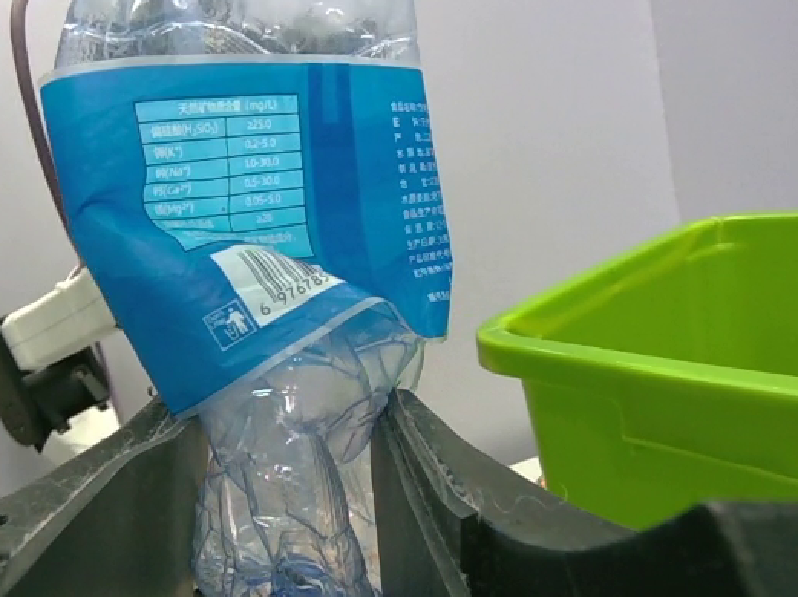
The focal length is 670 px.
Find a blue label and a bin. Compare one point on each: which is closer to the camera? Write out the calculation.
Blue label: at (224, 156), depth ~ 11.7 cm
Bin: at (792, 290), depth ~ 48.2 cm
Compare the depths: 11.7 < 48.2
Closer: blue label
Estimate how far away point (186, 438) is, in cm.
11.3
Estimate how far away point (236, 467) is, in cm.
11.7
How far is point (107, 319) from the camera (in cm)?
52.5
